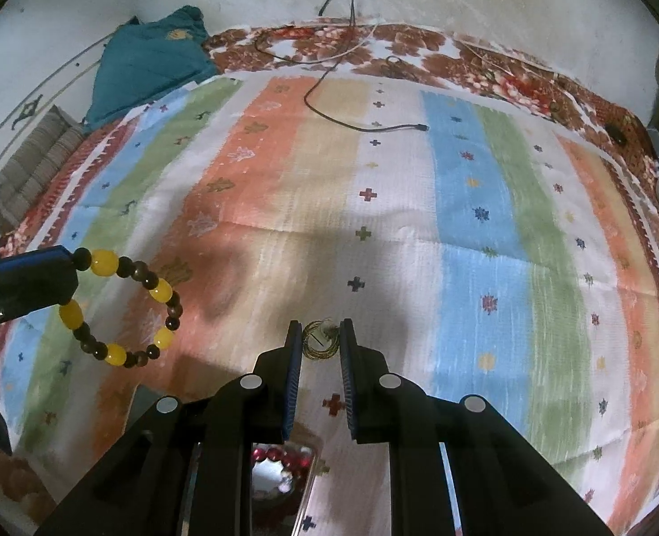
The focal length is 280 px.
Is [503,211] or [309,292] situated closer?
[309,292]

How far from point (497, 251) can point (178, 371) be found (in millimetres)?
353

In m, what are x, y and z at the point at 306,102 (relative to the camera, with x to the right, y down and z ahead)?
(-0.039, -0.285, 0.416)

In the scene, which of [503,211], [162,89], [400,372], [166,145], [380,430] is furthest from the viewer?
[162,89]

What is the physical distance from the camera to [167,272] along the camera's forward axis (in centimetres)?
26.7

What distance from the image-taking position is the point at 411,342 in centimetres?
23.0

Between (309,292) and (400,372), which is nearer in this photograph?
(400,372)

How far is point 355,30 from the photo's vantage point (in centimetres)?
58.1

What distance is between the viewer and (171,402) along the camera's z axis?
6.3cm

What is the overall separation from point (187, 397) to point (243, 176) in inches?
10.71

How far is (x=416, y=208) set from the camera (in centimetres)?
30.1

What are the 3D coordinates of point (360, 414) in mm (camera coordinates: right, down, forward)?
(9, 41, 70)

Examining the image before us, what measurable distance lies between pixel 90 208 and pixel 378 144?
48.6 centimetres

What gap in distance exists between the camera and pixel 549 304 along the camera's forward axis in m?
0.237

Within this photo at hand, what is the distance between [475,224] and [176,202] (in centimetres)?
37.4

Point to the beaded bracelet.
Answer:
[122,305]

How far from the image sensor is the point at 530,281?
251 millimetres

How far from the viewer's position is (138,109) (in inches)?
18.73
